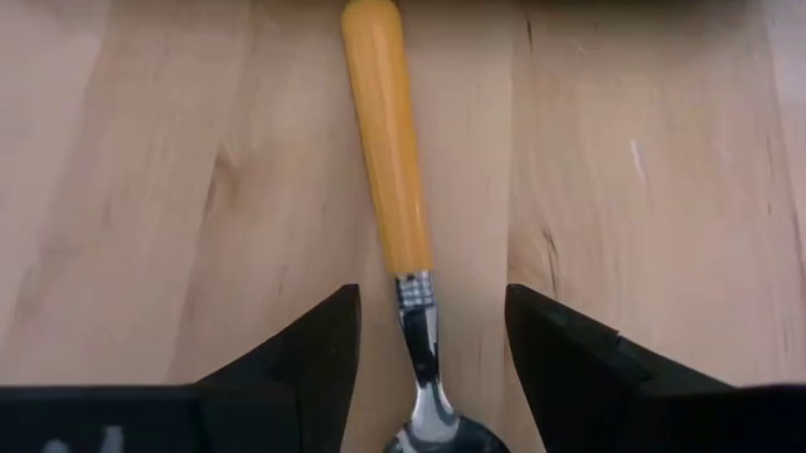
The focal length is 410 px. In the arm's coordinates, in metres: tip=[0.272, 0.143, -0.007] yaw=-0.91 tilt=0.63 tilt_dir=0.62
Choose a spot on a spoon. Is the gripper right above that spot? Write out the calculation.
Spoon: at (402, 215)
Spot straight below the gripper: (439, 298)
Offset right in the image: about -0.010 m
Offset up in the image: about 0.022 m
Image right, in the arm's axes = (cos(yaw), sin(yaw)) = (cos(-0.91), sin(-0.91)) = (0.614, -0.790)
Image up, in the arm's axes = (-sin(yaw), cos(yaw)) = (0.790, 0.614)
Move = offset right * image right + offset up * image up = -0.010 * (0.614, -0.790) + 0.022 * (0.790, 0.614) = (0.011, 0.021) m
Goal = tip + move = (0.272, 0.143) + (0.011, 0.021) = (0.283, 0.164) m
Length of the move = sqrt(0.011^2 + 0.021^2) = 0.024 m
Lined up (within 0.02 m)? 0.024 >= 0.02, so no
